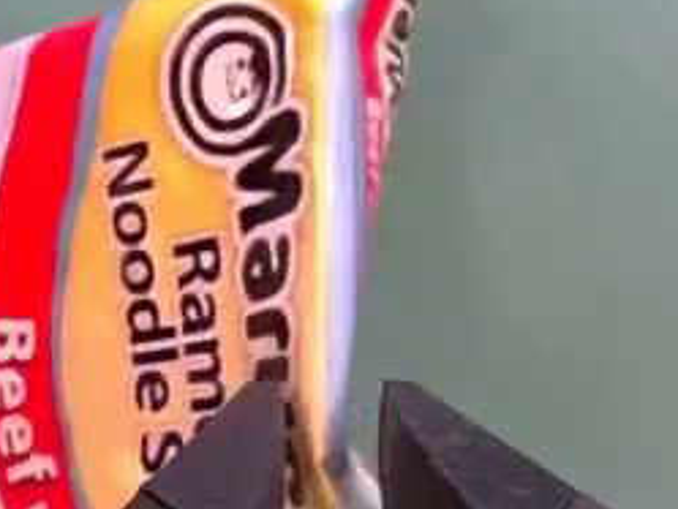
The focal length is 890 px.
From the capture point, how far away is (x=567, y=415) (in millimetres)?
157

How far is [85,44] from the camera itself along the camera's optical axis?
0.429ft

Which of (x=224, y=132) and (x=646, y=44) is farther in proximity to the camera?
(x=646, y=44)

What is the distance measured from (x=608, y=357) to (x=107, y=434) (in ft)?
0.28

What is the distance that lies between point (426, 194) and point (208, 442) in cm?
9.1

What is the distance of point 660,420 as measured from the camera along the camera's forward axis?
0.15 meters

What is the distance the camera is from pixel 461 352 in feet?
0.53

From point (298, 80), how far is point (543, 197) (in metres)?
0.06

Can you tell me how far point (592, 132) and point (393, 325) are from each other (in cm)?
4.9

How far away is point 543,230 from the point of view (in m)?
0.16

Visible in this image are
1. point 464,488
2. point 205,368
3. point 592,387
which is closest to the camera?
point 464,488

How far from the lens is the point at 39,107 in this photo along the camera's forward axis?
133mm

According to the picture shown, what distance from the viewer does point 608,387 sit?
0.16m

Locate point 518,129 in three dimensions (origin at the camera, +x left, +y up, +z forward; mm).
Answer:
(-32, 22, 163)

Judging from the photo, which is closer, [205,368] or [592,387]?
[205,368]

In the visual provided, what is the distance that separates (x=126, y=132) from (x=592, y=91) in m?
0.08

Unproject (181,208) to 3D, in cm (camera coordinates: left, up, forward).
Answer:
(2.2, 0.6, 12.0)

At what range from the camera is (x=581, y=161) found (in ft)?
0.53

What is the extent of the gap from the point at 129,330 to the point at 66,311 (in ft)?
0.04

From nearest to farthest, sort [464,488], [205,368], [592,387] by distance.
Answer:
[464,488] < [205,368] < [592,387]

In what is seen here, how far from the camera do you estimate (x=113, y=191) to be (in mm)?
125

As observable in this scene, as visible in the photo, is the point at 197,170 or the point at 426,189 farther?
the point at 426,189

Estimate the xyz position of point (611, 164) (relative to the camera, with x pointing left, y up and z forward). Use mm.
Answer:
(-47, 16, 159)
